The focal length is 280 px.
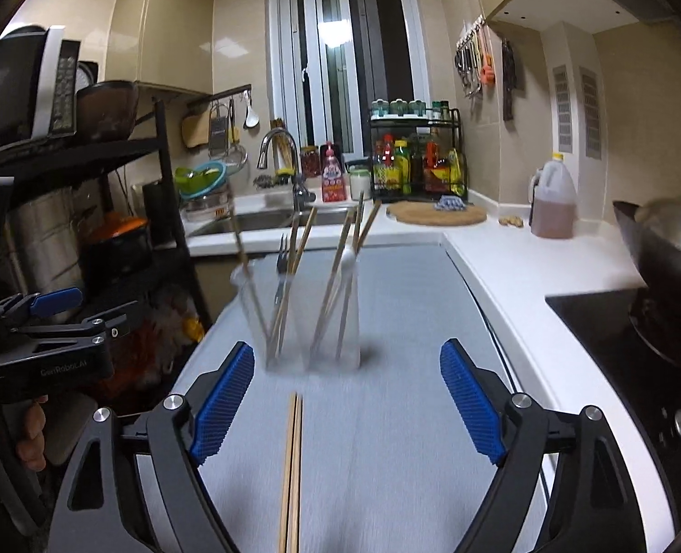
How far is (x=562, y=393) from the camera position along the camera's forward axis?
21.1cm

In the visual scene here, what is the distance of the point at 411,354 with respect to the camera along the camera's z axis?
1.277 feet

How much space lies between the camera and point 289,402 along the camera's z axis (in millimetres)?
330

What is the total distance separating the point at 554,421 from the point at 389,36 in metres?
1.558

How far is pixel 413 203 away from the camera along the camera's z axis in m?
1.015

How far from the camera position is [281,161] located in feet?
3.855

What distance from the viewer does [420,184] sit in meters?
1.127

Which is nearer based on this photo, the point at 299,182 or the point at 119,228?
the point at 119,228

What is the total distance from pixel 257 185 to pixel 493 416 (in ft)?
4.053

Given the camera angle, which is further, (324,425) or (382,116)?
(382,116)

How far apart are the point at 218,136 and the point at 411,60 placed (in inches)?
40.99

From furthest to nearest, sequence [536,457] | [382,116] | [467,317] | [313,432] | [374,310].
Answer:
[382,116]
[374,310]
[467,317]
[313,432]
[536,457]

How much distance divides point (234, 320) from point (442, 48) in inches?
55.29

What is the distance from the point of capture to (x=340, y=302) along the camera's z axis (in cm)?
33.4

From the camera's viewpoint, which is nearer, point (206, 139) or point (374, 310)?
point (374, 310)

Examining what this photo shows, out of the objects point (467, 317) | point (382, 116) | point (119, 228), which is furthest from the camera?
point (382, 116)

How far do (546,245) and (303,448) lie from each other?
0.719 m

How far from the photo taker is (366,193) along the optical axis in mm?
1214

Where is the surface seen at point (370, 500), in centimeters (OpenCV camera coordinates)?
(2.7, 21.3, 20.3)

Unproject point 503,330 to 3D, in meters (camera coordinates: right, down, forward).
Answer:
(0.236, 0.079, 0.353)

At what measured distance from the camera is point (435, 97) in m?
1.061

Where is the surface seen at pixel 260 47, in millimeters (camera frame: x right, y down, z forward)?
(-407, -1141, 1008)

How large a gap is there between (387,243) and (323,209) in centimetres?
51.0
